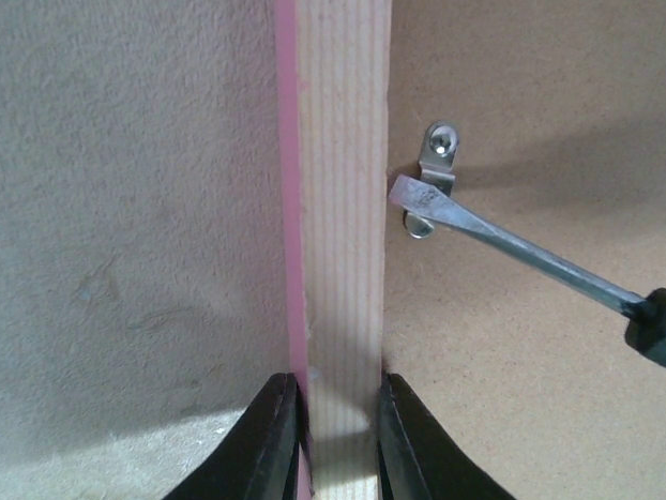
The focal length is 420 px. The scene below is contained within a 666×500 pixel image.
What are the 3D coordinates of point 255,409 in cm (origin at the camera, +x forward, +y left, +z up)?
(7.3, 1.4, -2.8)

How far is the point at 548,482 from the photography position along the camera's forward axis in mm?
124

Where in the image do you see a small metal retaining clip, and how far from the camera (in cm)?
(438, 163), 8.5 cm

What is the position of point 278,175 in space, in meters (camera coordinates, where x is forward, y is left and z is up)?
(0.085, 0.011, 0.015)

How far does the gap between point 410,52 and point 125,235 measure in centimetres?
6.4

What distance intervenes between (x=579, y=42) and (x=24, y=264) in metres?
0.12

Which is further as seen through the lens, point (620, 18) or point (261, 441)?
point (620, 18)

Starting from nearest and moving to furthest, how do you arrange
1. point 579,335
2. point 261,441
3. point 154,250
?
1. point 261,441
2. point 154,250
3. point 579,335

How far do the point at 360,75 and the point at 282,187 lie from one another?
1.19 inches

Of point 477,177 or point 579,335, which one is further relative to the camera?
point 579,335

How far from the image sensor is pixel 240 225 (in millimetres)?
86

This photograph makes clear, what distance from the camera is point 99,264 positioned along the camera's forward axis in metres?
0.08

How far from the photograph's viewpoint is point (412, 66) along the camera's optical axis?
0.255 ft

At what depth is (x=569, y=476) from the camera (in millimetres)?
126

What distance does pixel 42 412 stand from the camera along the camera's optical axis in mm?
85

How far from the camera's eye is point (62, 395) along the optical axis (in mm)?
86

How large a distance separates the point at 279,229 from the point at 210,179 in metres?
0.02

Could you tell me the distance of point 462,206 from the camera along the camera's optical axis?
8.7 centimetres
